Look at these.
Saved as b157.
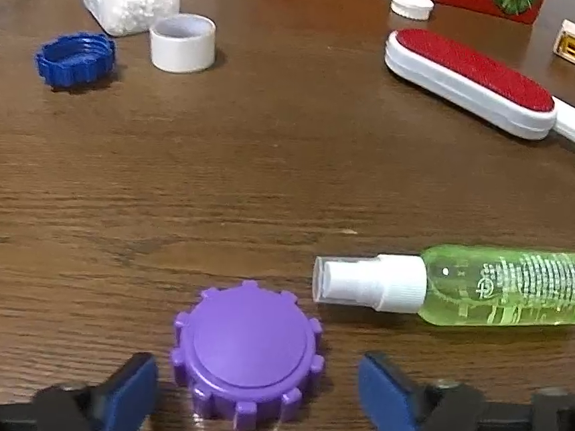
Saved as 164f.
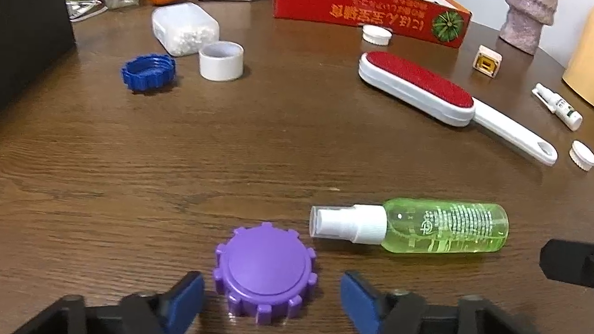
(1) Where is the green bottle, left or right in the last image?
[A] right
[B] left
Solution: [A] right
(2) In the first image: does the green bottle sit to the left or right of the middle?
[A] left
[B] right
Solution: [B] right
